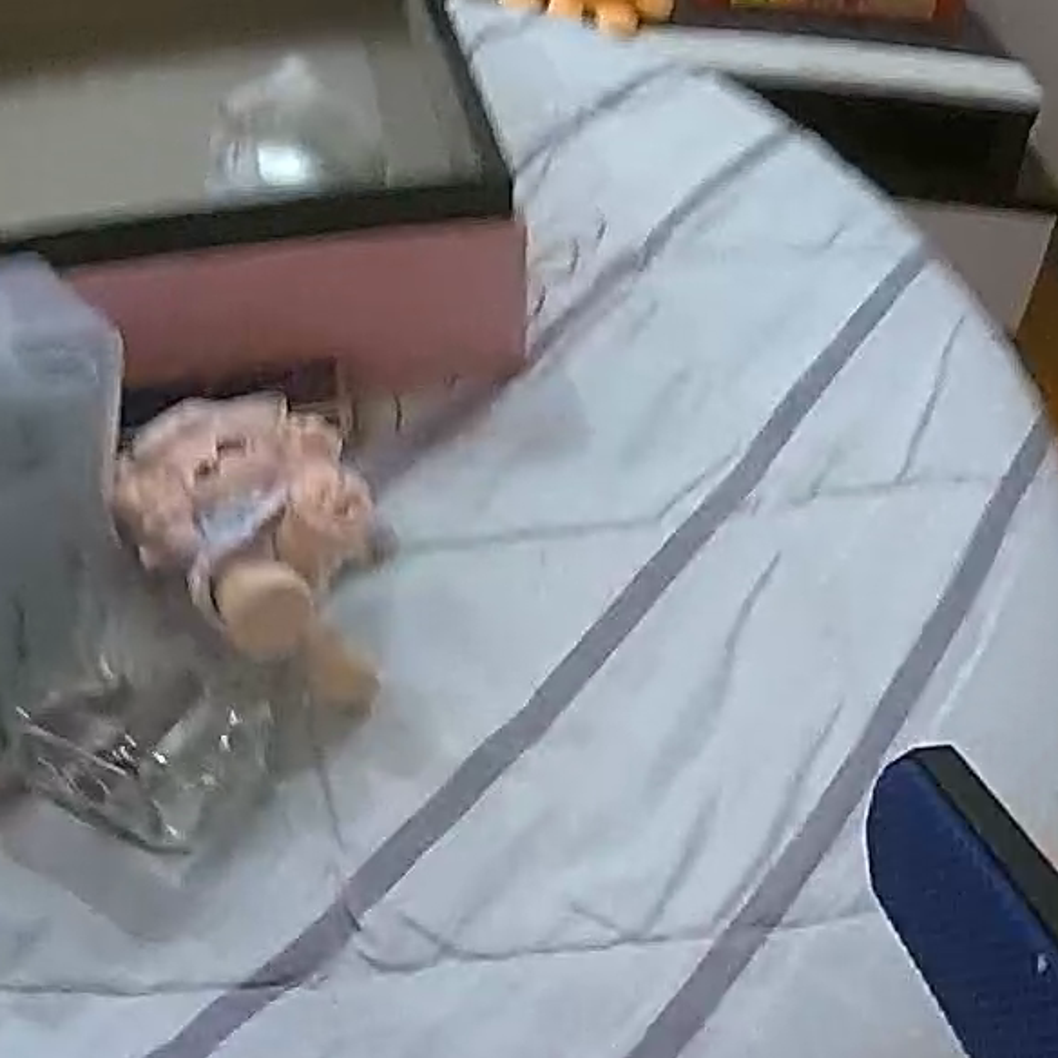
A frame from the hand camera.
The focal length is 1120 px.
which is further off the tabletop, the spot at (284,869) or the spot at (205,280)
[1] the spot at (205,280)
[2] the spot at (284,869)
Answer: [1] the spot at (205,280)
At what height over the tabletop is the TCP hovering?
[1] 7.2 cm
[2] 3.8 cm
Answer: [1] 7.2 cm
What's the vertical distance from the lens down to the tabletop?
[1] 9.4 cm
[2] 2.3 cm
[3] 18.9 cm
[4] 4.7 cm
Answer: [3] 18.9 cm
